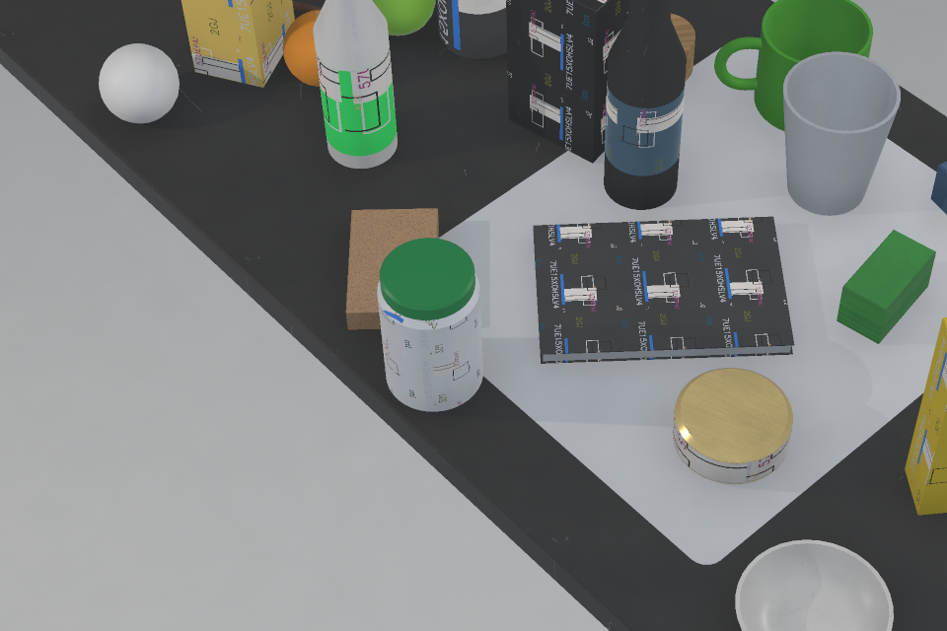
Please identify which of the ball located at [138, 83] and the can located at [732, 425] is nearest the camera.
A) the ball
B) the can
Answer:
B)
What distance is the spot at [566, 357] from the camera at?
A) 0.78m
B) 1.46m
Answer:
B)
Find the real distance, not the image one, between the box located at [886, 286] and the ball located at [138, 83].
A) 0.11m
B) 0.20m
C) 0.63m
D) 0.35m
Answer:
C)
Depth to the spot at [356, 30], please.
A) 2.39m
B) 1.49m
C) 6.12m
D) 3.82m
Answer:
B)
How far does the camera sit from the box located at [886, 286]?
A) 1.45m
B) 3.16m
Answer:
A)
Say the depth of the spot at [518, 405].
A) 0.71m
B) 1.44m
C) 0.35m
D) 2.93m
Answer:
B)
